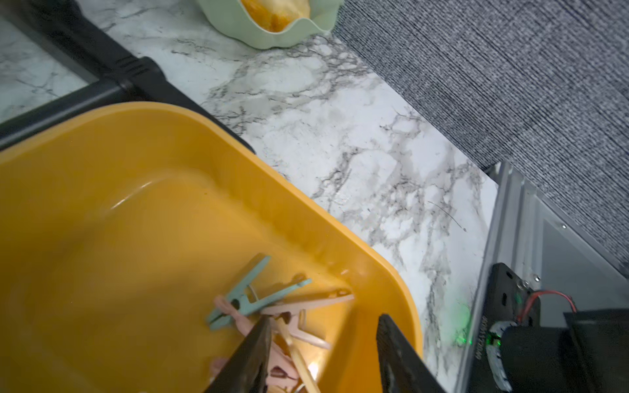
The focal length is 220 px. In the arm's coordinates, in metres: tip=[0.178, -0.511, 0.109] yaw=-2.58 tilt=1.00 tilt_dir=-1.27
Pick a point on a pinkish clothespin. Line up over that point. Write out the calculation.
Pinkish clothespin: at (298, 307)
Spot straight below the gripper: (283, 324)
Offset right in the picture ≈ 0.011 m
Offset up in the picture ≈ 0.011 m
Picture right, in the arm's axes = (cos(yaw), sin(yaw)) = (cos(-2.58), sin(-2.58)) = (-0.846, -0.533)
Picture up, in the arm's axes = (-sin(yaw), cos(yaw)) = (0.533, -0.846)
Move = offset right × picture right + offset up × picture up = 0.011 × (-0.846, -0.533) + 0.011 × (0.533, -0.846) = (-0.003, -0.015) m
Target = tip + move = (0.178, -0.511) + (-0.003, -0.015) = (0.175, -0.526) m
Distance to move = √((-0.003)² + (-0.015)²) = 0.015 m
Already lined up (within 0.02 m)? 0.015 < 0.02, so yes
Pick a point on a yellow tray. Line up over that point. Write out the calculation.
Yellow tray: at (142, 209)
Spot straight below the gripper: (283, 324)
Offset right in the picture ≈ -0.108 m
Offset up in the picture ≈ 0.070 m
Picture right, in the arm's axes = (cos(yaw), sin(yaw)) = (cos(-2.58), sin(-2.58)) = (-0.846, -0.533)
Picture up, in the arm's axes = (-sin(yaw), cos(yaw)) = (0.533, -0.846)
Move = offset right × picture right + offset up × picture up = -0.108 × (-0.846, -0.533) + 0.070 × (0.533, -0.846) = (0.129, -0.002) m
Target = tip + move = (0.178, -0.511) + (0.129, -0.002) = (0.307, -0.513) m
Distance to move = √(0.129² + (-0.002)²) = 0.129 m
Already lined up (within 0.02 m)? 0.129 ≥ 0.02, so no
